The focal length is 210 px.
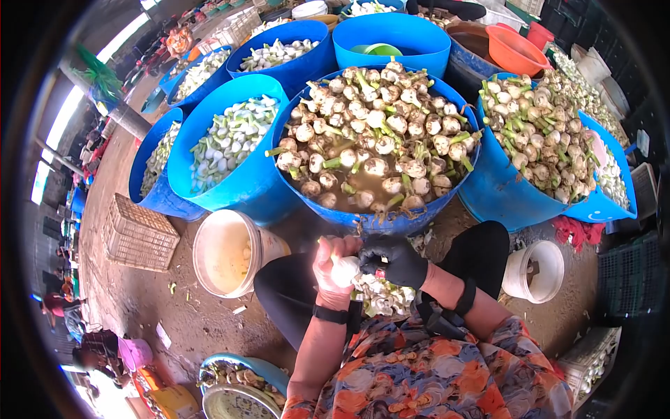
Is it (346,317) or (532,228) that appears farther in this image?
(532,228)

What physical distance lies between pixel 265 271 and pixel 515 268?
840 mm

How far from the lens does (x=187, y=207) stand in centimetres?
86.9

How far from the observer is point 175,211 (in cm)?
82.0

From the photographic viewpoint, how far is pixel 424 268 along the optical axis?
0.302 meters

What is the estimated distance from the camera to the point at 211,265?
0.669 metres

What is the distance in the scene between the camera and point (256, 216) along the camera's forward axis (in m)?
0.770

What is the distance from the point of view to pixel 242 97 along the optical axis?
797 mm

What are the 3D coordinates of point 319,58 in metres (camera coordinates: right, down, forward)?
(-0.128, -0.665, 0.743)

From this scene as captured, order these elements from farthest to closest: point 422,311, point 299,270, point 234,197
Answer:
point 234,197 → point 299,270 → point 422,311

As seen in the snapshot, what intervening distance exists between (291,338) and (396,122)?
0.597m

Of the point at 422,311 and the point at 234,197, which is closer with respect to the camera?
the point at 422,311

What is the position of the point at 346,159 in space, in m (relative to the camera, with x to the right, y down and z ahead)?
(-0.007, -0.137, 0.545)

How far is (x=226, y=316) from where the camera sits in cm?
84.5

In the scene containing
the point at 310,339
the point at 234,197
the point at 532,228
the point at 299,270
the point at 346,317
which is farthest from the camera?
the point at 532,228

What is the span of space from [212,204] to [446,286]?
686 mm

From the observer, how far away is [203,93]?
0.799m

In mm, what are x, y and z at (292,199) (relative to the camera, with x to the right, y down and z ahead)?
(-228, -53, 835)

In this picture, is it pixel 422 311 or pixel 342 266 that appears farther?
pixel 422 311

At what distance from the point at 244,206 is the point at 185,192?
0.927 ft

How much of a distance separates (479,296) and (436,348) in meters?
0.110

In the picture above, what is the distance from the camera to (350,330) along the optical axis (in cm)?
36.9

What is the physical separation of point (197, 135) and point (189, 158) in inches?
4.55
